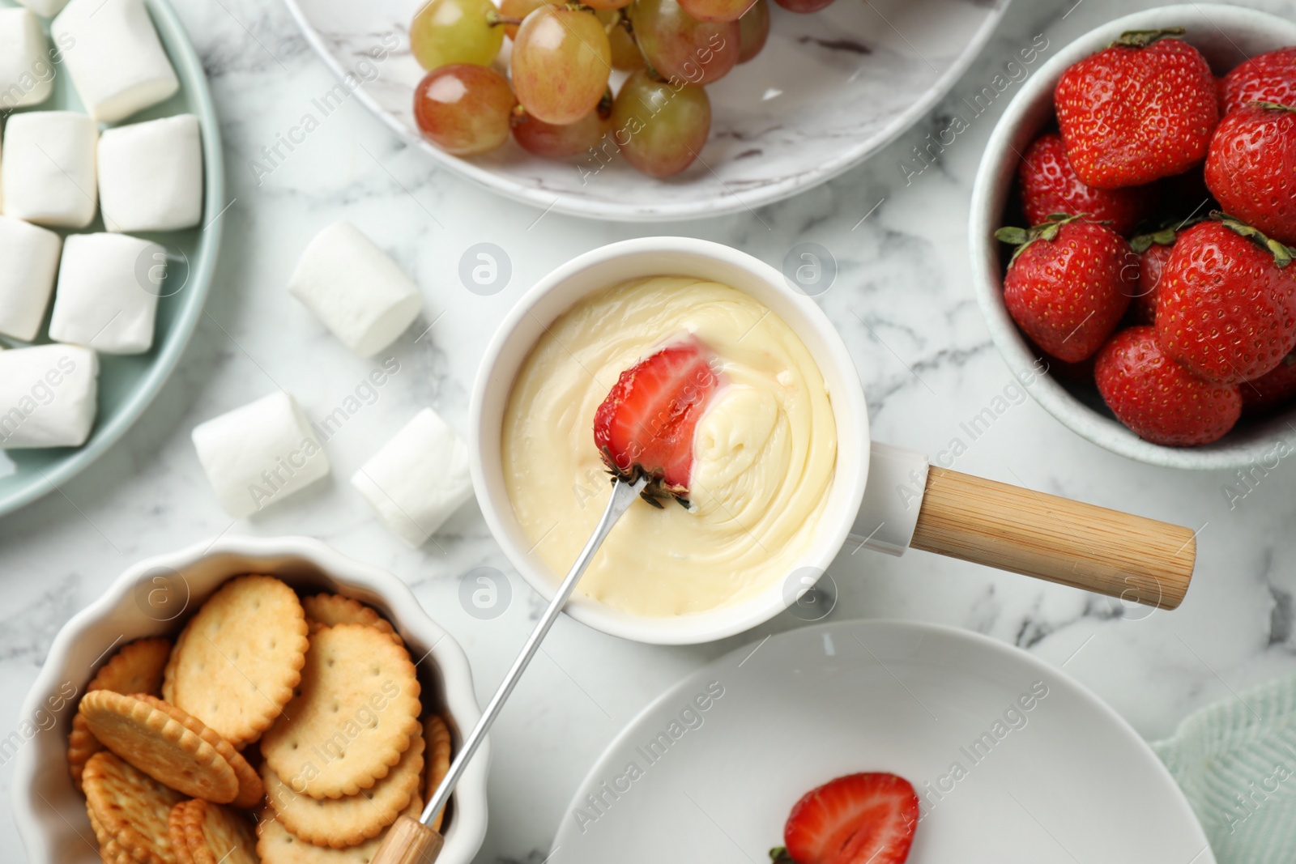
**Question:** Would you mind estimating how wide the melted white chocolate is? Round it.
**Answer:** about 8 centimetres

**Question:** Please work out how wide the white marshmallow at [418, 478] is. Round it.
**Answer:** about 3 centimetres

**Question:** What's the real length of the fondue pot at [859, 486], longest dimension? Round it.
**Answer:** about 17 centimetres

